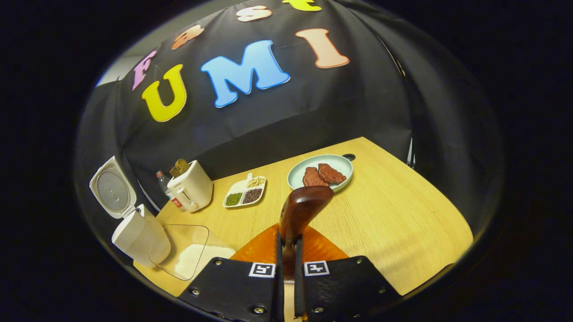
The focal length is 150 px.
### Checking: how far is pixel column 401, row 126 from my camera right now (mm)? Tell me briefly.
Depth: 502 mm.

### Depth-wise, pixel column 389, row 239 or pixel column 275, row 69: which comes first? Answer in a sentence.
That's pixel column 389, row 239.

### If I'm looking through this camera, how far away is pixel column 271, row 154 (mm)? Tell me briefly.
Around 629 mm.

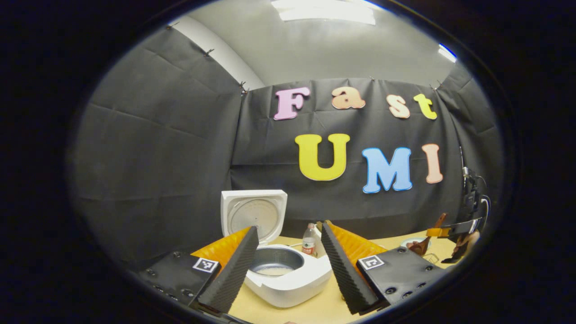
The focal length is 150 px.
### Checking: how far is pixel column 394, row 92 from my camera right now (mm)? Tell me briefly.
Depth: 801 mm.

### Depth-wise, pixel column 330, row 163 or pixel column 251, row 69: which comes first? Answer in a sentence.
That's pixel column 330, row 163.

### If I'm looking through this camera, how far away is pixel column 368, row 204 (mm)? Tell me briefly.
Around 768 mm.

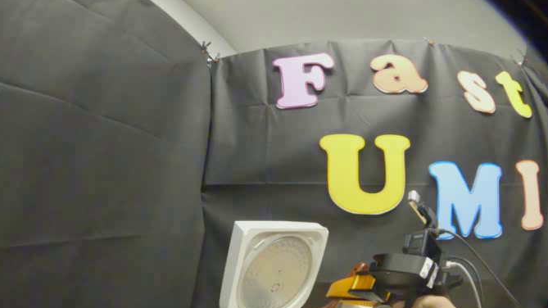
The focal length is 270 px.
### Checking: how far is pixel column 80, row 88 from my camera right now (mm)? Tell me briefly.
Depth: 578 mm.

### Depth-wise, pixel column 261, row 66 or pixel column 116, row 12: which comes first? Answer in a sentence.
That's pixel column 116, row 12.

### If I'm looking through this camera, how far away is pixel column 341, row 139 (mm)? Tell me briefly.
Around 1042 mm.

